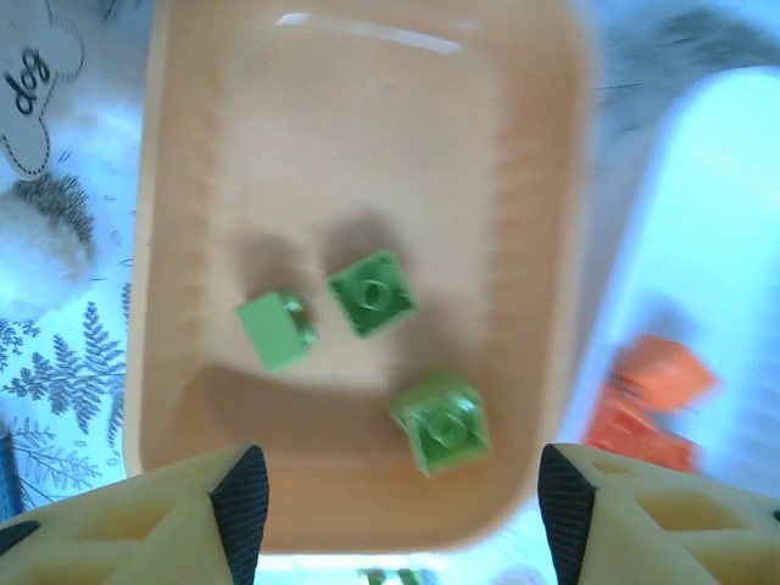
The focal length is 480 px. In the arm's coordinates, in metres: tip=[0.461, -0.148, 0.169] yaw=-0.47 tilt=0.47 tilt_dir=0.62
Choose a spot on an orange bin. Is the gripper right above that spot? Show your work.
Orange bin: pixel (172, 244)
Going straight down, the gripper lands at: (334, 351)
Error right in the image ≈ -0.065 m
Error up in the image ≈ 0.051 m
Image right, in the arm's axes = (cos(yaw), sin(yaw)) = (cos(-0.47), sin(-0.47)) = (0.892, -0.453)
Image up, in the arm's axes = (-sin(yaw), cos(yaw)) = (0.453, 0.892)
Move = error right · image right + error up · image up = -0.065 · (0.892, -0.453) + 0.051 · (0.453, 0.892) = (-0.035, 0.075) m
New position = tip + move = (0.461, -0.148) + (-0.035, 0.075) = (0.426, -0.073) m
Length of the move = √((-0.035)² + 0.075²) = 0.083 m
Lined up (within 0.02 m)? 0.083 ≥ 0.02, so no
